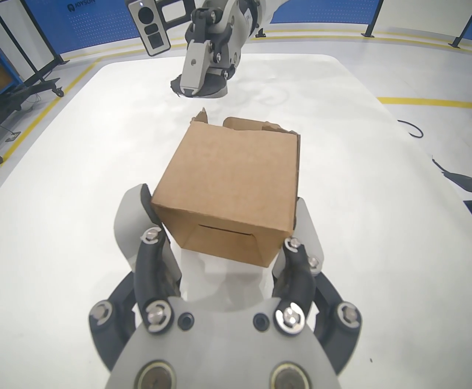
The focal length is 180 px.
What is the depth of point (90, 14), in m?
1.983
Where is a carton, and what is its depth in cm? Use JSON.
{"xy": [229, 179], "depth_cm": 10.3}
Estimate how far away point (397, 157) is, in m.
0.222
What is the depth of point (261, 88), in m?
0.330
